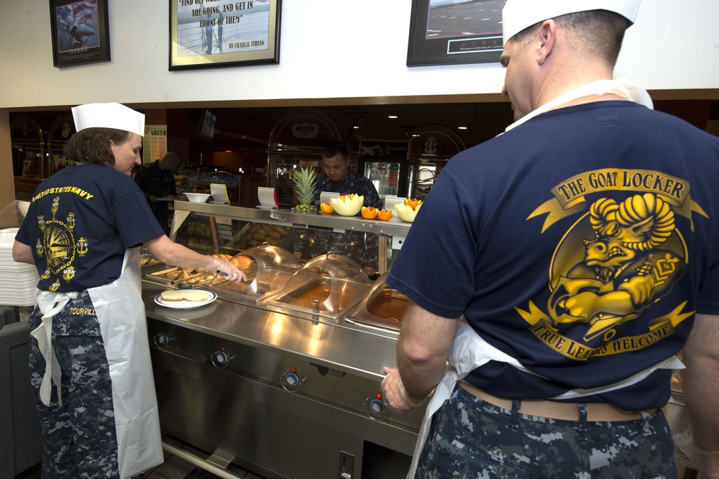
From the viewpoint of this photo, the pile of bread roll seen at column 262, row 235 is 2.23 metres away.
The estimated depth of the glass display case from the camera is 2.20 metres.
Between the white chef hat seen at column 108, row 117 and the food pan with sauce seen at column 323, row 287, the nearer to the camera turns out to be the white chef hat.
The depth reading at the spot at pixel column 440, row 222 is 0.92 metres.
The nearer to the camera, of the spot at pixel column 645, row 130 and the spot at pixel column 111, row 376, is the spot at pixel column 645, row 130.
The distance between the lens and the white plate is 1.81 metres.
